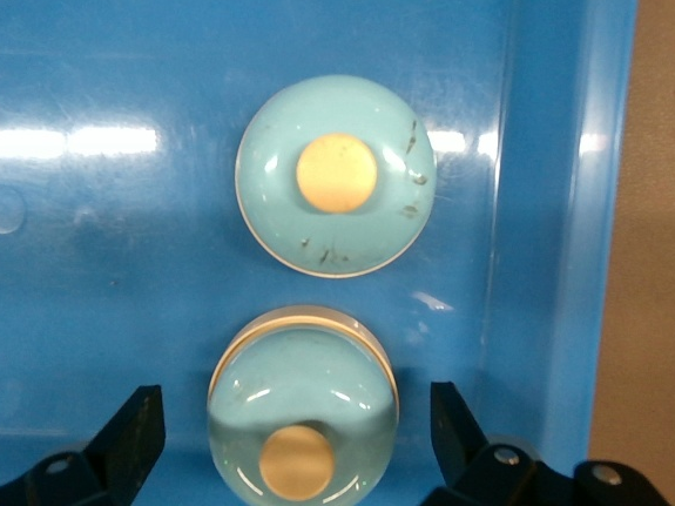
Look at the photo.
If I wanted my jaws lined up with the bell, how far would I slide sideways? (in centimeters) Reply in plain English.
Taken left-right from the claw, the bell is located 1.3 cm right.
In the tool frame, what's the up/down move from the current aim to the bell? (in centimeters) Reply in plain English.
The tool-frame vertical offset from the gripper line to the bell comes out to 7.8 cm up.
Tell me the distance from the camera to the bell. (in centimeters) Reply in plain English.
In camera coordinates, the bell has a depth of 11.3 cm.
